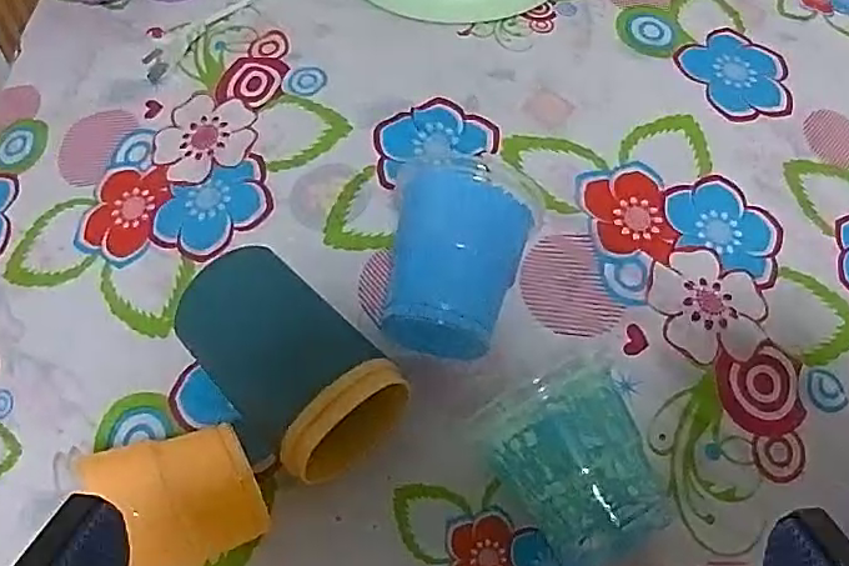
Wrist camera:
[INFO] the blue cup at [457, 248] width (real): 6 cm.
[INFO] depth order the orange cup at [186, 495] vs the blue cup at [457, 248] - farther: The blue cup.
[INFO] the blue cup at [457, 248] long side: 9 cm.
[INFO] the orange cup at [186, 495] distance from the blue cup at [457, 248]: 16 cm.
